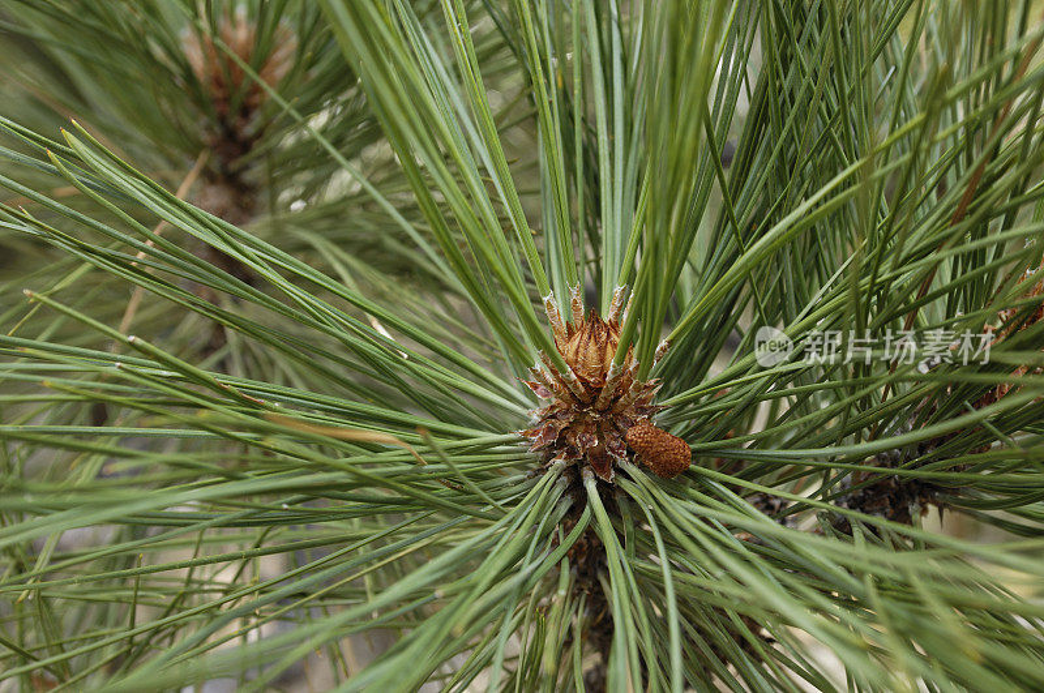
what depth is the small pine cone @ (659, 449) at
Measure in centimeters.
Roughly 23 centimeters.
